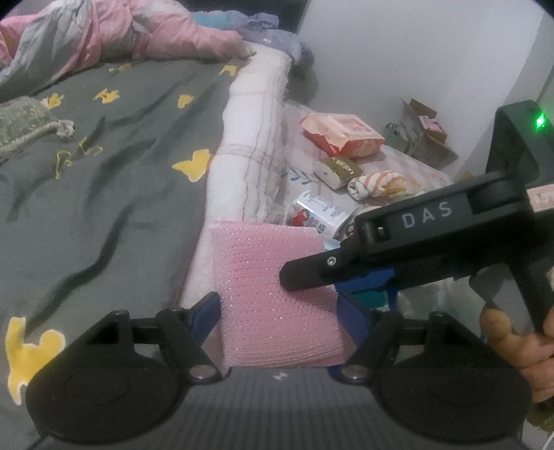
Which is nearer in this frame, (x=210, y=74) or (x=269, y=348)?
(x=269, y=348)

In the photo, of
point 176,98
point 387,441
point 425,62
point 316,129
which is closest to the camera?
point 387,441

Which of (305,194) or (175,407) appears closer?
(175,407)

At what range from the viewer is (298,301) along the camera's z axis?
6.09 inches

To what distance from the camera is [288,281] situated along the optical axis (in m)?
0.15

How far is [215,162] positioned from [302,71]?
173.0 centimetres

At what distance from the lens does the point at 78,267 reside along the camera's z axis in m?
0.14

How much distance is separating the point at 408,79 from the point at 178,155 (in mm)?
2012

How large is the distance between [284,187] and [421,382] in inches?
13.23

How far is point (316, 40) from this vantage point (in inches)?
56.75

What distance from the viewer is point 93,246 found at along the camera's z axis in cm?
15.3

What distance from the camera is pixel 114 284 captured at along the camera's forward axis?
148mm

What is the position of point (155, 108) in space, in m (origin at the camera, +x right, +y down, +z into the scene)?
(-0.213, -0.215, 0.362)

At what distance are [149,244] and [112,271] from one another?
0.113 ft

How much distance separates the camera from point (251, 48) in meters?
0.95

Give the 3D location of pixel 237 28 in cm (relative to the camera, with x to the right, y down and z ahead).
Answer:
(-24.9, -119.2, 111.4)

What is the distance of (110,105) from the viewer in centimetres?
34.7

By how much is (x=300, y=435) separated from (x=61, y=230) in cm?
22.5

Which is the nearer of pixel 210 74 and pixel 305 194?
pixel 305 194

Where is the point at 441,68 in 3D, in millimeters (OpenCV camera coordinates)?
(1239, -1289, 1386)

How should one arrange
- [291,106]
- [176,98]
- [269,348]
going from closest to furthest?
[269,348], [176,98], [291,106]

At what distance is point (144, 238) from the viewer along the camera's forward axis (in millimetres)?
173

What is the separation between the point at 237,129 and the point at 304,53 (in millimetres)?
1498
